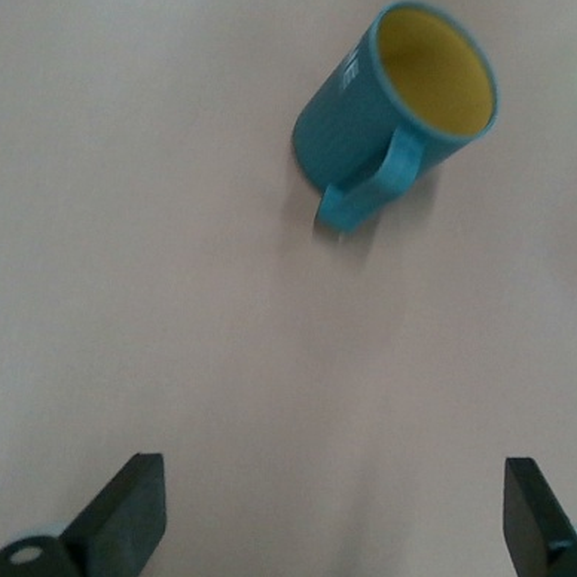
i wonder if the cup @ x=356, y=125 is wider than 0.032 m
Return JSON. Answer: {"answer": true}
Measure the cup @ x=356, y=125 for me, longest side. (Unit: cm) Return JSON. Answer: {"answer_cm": 11.9}
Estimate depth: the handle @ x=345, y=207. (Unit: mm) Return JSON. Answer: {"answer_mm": 302}
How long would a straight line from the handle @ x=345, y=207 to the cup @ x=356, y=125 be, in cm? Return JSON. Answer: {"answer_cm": 4.2}
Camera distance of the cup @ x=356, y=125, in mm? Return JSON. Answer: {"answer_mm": 290}
